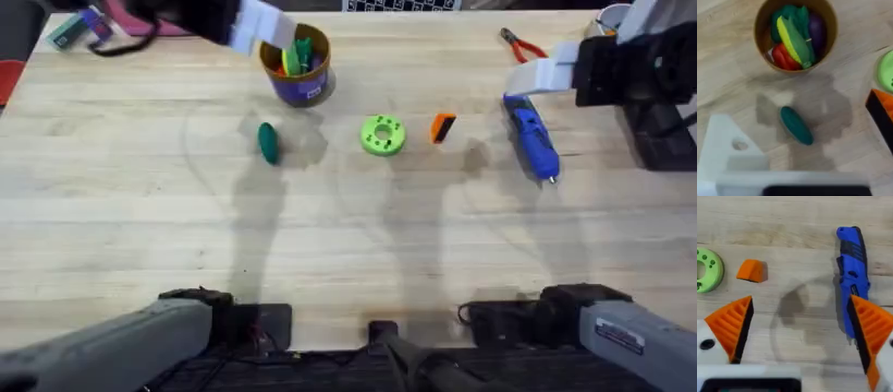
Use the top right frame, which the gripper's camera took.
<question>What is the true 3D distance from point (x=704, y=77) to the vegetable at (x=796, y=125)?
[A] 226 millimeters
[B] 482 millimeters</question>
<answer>[A] 226 millimeters</answer>
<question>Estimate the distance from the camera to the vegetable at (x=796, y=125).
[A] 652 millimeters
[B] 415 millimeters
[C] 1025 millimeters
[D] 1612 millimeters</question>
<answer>[B] 415 millimeters</answer>
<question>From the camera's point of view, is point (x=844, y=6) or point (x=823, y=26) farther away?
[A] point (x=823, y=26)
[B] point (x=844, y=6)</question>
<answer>[B] point (x=844, y=6)</answer>
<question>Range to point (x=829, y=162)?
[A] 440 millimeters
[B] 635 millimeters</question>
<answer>[A] 440 millimeters</answer>
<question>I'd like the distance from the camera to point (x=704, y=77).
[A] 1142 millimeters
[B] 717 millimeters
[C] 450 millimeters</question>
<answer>[C] 450 millimeters</answer>
